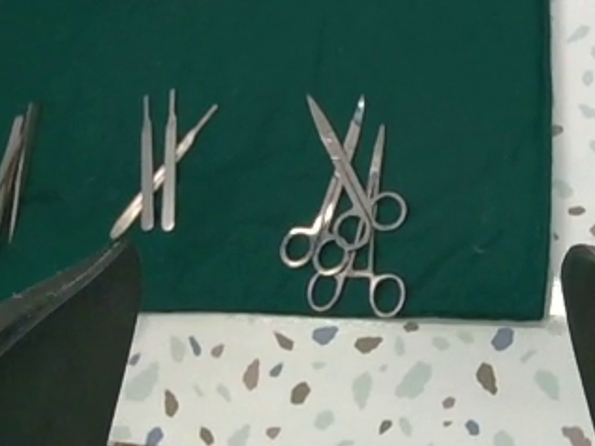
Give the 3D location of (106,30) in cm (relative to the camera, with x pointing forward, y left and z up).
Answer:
(68.6, 17.6, 17.8)

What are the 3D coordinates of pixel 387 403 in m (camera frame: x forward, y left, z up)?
(0.477, -0.058, -0.115)

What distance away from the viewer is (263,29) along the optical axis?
60.9 centimetres

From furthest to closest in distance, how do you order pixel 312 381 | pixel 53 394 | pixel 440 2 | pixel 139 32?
pixel 139 32, pixel 440 2, pixel 312 381, pixel 53 394

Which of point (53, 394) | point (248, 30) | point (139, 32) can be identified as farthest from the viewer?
point (139, 32)

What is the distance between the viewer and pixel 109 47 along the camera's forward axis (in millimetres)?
679

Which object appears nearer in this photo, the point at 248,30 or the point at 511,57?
the point at 511,57

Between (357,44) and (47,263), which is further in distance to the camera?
(47,263)

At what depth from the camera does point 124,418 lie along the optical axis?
55.8cm

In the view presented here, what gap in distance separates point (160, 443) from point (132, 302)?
0.42 meters

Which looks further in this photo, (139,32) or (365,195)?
(139,32)

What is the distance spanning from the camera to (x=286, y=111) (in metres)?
0.57

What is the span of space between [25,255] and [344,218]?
0.29 m

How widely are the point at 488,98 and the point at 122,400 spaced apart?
0.34 metres

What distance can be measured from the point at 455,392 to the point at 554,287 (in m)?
0.09

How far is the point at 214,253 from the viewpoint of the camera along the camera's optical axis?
560mm

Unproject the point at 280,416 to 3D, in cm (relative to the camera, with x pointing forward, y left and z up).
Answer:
(50.6, 1.0, -13.0)

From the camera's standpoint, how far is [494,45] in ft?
1.68

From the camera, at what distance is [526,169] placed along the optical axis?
47.5 centimetres

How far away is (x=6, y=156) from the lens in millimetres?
686

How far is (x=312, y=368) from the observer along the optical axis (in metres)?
0.51

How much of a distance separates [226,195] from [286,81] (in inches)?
4.03

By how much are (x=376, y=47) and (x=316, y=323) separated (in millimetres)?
213
